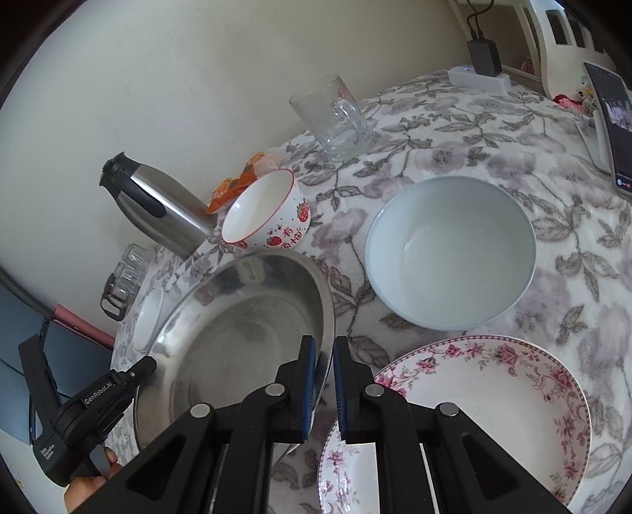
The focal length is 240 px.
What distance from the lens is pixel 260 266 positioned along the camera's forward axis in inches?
8.32

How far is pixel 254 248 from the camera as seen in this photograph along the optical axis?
25.8cm

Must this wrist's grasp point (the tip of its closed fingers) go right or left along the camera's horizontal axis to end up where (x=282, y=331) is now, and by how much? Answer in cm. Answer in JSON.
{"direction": "left", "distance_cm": 3.1}

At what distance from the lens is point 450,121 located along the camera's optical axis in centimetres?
24.7

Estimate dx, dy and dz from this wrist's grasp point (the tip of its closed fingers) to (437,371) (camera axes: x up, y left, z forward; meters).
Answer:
(-0.024, -0.075, 0.008)

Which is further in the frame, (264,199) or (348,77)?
(348,77)

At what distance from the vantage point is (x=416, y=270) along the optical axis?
0.556ft

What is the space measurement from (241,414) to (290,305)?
128mm

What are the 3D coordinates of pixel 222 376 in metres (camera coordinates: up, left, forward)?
(-0.088, 0.088, 0.194)

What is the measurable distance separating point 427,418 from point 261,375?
5.54 inches

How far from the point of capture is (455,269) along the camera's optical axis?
156 millimetres

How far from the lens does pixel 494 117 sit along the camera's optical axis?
8.28 inches

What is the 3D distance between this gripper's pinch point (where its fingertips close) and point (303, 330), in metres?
0.045

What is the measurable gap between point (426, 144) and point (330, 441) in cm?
32.4

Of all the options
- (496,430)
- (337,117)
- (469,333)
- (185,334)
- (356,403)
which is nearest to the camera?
(356,403)

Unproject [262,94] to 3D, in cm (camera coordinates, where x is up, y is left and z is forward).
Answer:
(40.9, 12.8, 41.5)

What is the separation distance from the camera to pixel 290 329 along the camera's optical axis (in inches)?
7.16

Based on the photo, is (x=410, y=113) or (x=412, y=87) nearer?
(x=410, y=113)

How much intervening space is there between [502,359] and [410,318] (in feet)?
0.232

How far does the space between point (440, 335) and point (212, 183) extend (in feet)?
2.085

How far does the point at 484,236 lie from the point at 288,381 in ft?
0.518

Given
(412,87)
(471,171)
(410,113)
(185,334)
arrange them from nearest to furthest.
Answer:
1. (471,171)
2. (185,334)
3. (410,113)
4. (412,87)

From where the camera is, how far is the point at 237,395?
0.176 meters

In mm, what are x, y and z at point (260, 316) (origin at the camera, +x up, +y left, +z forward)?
(-33, 53, 209)

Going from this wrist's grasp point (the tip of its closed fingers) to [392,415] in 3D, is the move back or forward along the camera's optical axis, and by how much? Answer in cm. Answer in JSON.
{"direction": "back", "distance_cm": 6.6}

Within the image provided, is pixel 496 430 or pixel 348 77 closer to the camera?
pixel 496 430

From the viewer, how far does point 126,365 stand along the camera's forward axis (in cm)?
44.9
